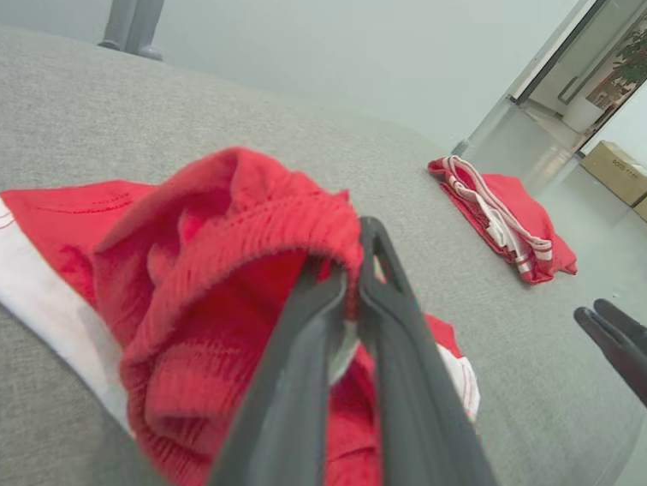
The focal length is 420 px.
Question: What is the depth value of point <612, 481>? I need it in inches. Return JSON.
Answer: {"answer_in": 12.3}

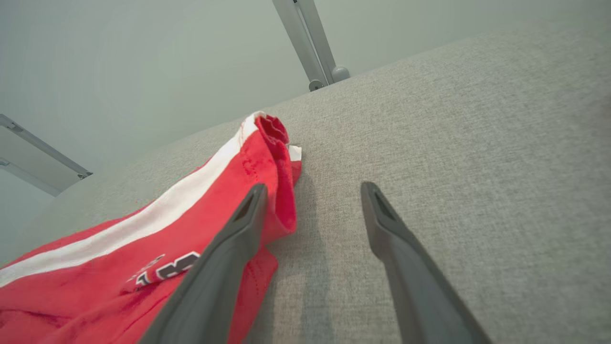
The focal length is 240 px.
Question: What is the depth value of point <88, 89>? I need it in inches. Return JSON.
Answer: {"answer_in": 24.7}

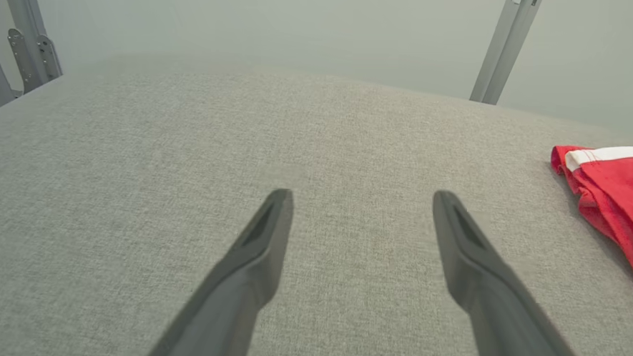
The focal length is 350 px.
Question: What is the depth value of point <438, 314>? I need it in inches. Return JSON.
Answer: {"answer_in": 7.6}

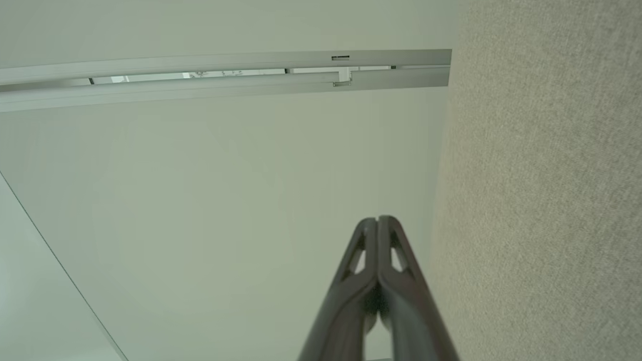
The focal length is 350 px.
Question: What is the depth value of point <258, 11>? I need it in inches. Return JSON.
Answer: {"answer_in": 26.1}

